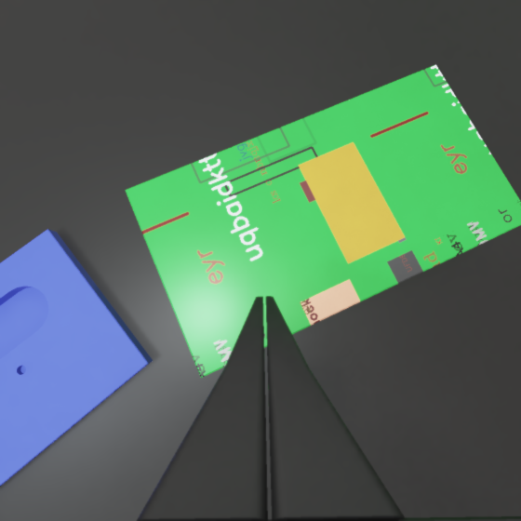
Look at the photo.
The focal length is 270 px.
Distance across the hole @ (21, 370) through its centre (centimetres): 0.6 centimetres
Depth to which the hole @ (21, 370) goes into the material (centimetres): 0.3 centimetres
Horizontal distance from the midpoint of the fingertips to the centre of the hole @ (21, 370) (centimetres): 17.2 centimetres
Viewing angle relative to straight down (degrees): 9 degrees
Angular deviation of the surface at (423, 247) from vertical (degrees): 90 degrees
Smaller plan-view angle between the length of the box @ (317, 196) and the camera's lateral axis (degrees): 25 degrees
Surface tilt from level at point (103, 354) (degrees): 0 degrees
